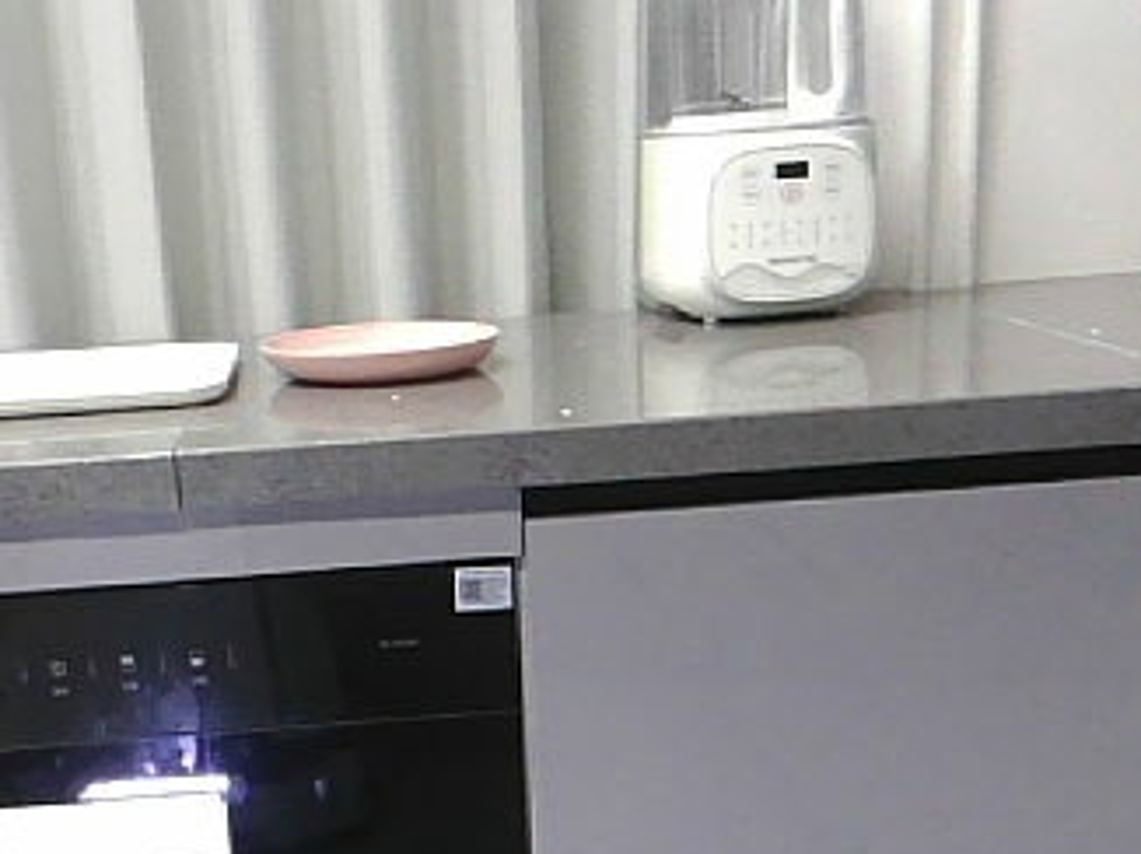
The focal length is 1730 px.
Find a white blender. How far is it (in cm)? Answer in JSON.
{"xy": [754, 166], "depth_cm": 152.3}
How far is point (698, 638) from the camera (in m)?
1.21
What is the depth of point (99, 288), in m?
1.76
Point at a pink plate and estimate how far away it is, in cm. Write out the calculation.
Position in the image: (428, 348)
Opposite edges: (264, 353), (484, 353)
Apparent size = 484 − 264 = 220 px
Actual size ≈ 17.7 cm
Depth = focal length × actual size ÷ apparent size = 1730 × 17.7 ÷ 220 = 139.2 cm
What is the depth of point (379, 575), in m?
1.19
